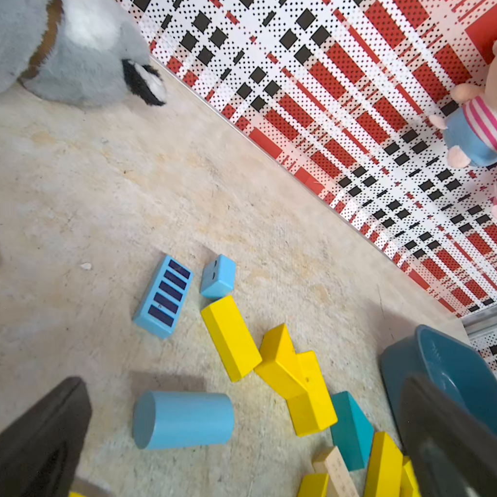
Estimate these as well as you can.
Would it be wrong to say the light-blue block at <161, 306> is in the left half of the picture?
no
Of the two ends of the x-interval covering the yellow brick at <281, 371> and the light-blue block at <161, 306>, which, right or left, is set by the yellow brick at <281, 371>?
right
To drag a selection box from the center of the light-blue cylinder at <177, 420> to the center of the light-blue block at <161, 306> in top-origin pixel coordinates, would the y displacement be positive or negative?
negative
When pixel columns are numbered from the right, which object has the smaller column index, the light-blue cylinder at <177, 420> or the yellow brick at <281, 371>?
the yellow brick
